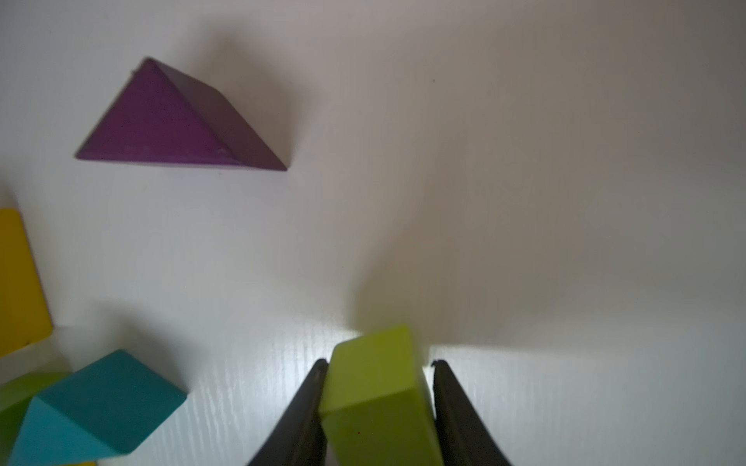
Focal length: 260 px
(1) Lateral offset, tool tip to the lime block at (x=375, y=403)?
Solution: left by 0.1 cm
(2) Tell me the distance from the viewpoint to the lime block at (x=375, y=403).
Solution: roughly 6.9 cm
